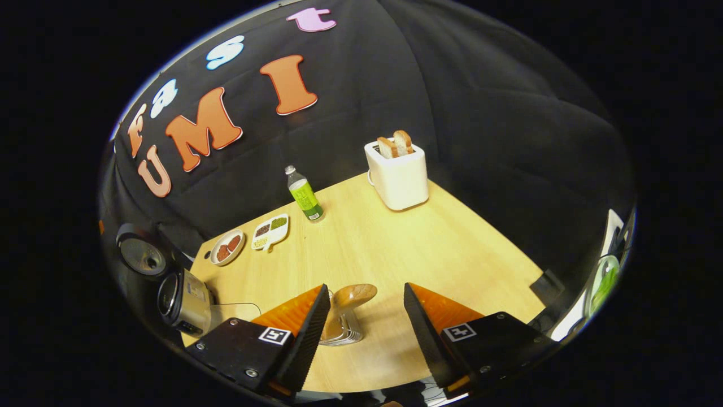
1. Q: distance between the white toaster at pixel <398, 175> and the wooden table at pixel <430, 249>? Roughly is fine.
Just about 0.20 m.
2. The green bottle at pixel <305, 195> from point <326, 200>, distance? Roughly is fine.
Around 0.16 m.
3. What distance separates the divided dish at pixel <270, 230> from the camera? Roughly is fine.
0.57 m or so.
